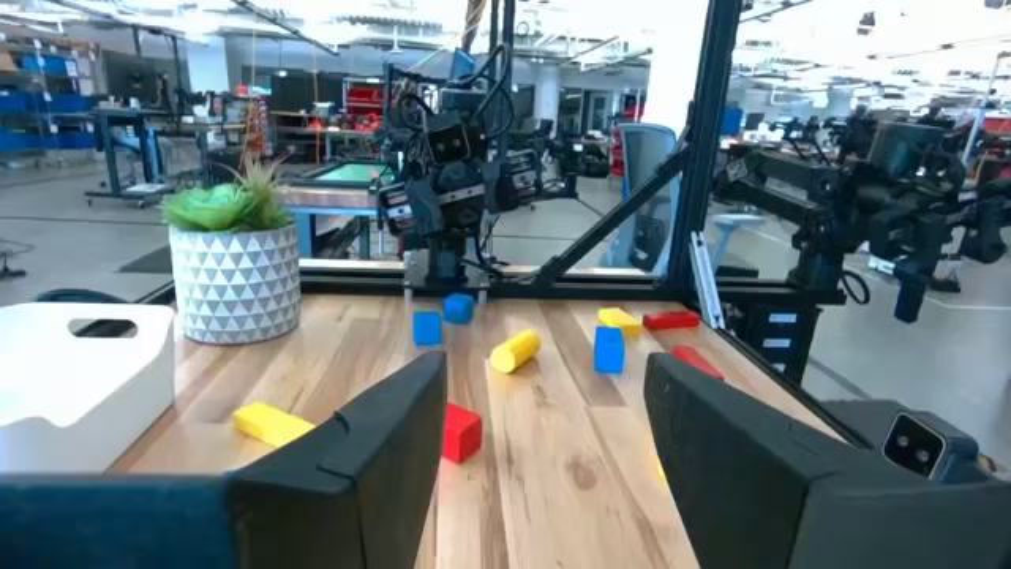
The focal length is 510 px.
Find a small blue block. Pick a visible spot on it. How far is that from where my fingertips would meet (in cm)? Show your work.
Where the fingertips would meet: pixel (556, 378), depth ≈ 11.0 cm
Small blue block: pixel (608, 342), depth ≈ 57.2 cm
Forward = object depth − fingertip depth = 57.2 − 11.0 = 46.2 cm
Right of the fingertips ≈ 10.2 cm
Down from the fingertips ≈ 4.0 cm
Distance = √(forward² + right² + down²) = √(46.2² + 10.2² + 4.0²) = 47.5 cm
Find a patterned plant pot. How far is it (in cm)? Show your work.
Position in the image: (233, 267)
Edge pixels: (234, 234), (237, 343)
Size in pixels = √((237 − 234)² + (343 − 234)²) = 109 px
Physical size ≈ 12.3 cm
Depth = focal length × physical size ÷ size in pixels = 510 × 12.3 ÷ 109 = 57.6 cm
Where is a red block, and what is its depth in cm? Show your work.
Position in the image: (462, 432)
Edge pixels: (460, 462), (464, 409)
Size in pixels = √((464 − 460)² + (462 − 409)²) = 53 px
Physical size ≈ 4.1 cm
Depth = focal length × physical size ÷ size in pixels = 510 × 4.1 ÷ 53 = 39.5 cm
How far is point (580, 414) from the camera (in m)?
0.478
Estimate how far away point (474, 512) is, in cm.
35.2
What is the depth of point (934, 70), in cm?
426.6
